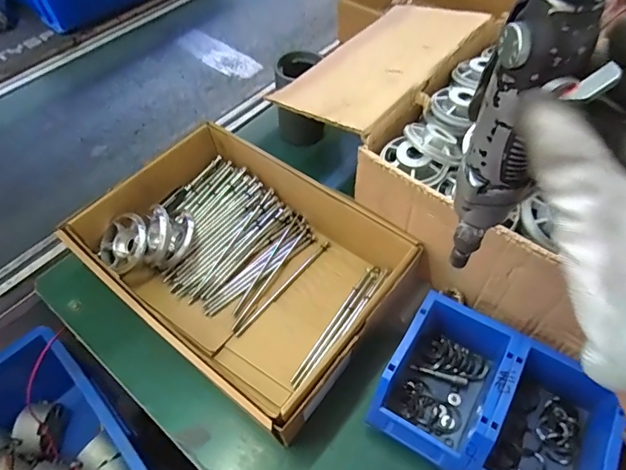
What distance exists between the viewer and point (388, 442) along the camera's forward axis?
0.472 meters

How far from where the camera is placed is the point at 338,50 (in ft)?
2.139

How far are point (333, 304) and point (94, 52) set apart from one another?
0.820m

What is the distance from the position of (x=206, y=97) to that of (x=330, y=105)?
1.331ft

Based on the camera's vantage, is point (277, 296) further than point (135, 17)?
No

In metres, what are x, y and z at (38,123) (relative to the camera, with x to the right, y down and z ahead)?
(-0.516, -0.208, 0.827)

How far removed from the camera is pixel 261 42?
37.55 inches

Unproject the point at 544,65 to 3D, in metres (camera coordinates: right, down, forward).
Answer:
(0.102, -0.075, 0.194)

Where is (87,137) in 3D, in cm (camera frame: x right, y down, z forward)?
(-40.0, -17.2, 78.0)

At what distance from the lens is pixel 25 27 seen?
99.1cm

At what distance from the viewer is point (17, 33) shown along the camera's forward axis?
989 millimetres

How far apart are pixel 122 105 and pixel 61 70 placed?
0.214 meters

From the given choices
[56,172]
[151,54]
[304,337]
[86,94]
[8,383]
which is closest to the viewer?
[304,337]

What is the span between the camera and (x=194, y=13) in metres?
1.072

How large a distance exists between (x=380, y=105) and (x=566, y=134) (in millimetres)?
373

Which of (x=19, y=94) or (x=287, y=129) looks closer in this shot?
(x=287, y=129)

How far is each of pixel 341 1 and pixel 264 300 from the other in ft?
2.062

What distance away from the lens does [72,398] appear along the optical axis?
2.554 ft

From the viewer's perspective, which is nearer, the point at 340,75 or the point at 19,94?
the point at 340,75

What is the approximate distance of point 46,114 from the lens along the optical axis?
32.93 inches

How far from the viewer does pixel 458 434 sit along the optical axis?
47.4cm

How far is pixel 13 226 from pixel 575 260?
76.2 cm

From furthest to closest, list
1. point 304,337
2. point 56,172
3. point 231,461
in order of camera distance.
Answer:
point 56,172
point 304,337
point 231,461
